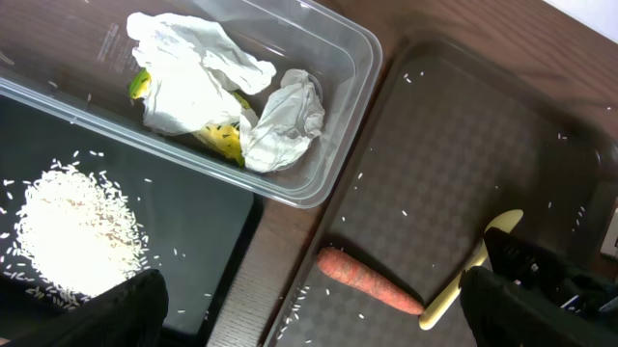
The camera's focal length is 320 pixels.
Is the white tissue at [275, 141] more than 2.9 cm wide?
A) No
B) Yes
B)

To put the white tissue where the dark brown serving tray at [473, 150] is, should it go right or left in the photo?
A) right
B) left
A)

